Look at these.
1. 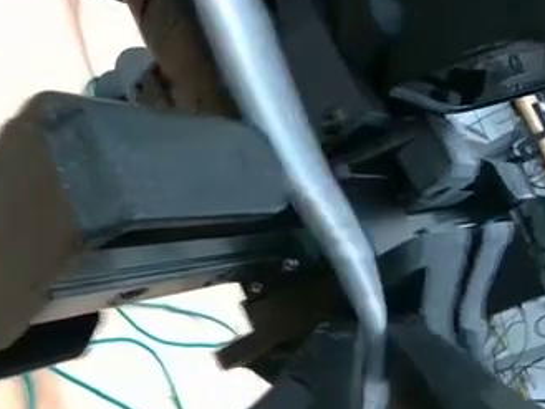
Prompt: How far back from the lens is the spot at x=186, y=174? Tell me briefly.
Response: Depth: 6.2 centimeters.

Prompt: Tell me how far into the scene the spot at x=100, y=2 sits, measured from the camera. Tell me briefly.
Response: 48.0 centimeters or so.

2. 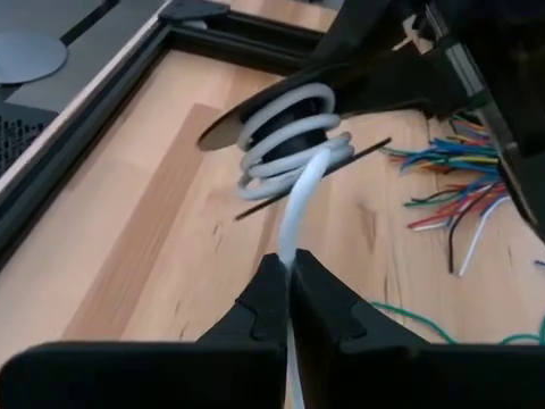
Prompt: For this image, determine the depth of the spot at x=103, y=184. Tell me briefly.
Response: About 25.0 centimeters from the camera.

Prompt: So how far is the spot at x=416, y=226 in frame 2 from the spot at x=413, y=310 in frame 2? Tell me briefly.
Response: About 6.9 centimeters.

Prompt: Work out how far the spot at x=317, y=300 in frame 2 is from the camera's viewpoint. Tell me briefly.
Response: Looks like 7.5 centimeters.

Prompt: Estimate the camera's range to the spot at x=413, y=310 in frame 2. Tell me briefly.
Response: Close to 23.3 centimeters.

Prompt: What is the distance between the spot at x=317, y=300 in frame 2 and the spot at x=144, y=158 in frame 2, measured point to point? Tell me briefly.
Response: About 23.1 centimeters, straight-line.

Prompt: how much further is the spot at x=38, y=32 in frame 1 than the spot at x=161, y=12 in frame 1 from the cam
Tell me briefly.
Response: Roughly 27.8 centimeters.

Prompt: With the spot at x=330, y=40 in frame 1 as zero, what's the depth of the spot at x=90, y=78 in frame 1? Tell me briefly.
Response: Approximately 31.7 centimeters.

